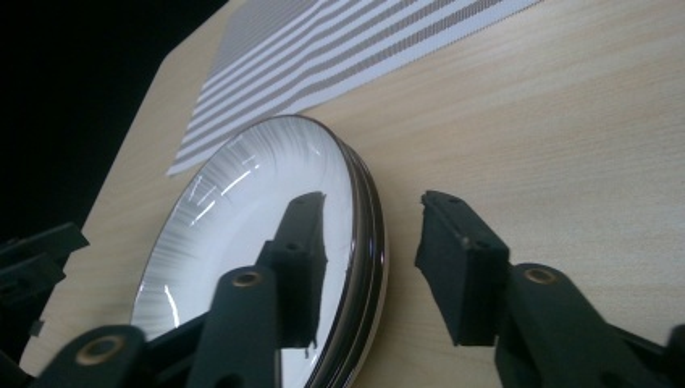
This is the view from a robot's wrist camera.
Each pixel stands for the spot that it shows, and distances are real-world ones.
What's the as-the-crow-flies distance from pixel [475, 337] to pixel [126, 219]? Approximately 49.5 cm.
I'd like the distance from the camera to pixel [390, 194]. Approximately 20.0 cm.
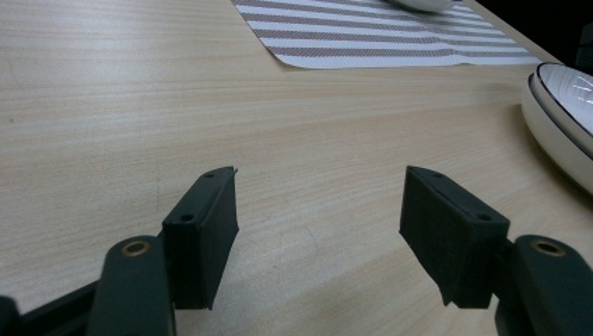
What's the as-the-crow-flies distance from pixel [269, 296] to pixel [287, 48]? Approximately 17.4 cm.
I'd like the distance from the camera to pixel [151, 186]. Approximately 12.0 cm.
